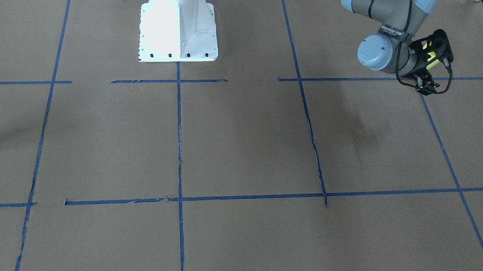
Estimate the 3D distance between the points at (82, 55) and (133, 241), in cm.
64.4
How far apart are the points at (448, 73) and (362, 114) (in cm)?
36.1
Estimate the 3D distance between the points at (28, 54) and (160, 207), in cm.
68.9
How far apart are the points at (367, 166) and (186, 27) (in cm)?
69.6
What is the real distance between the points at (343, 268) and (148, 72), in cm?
80.5
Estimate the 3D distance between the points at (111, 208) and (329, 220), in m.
0.584
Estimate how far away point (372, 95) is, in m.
1.012
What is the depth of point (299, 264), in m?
0.779
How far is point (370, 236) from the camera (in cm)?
81.4
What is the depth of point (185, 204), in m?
0.827
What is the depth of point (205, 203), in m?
0.835
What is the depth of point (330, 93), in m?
1.007
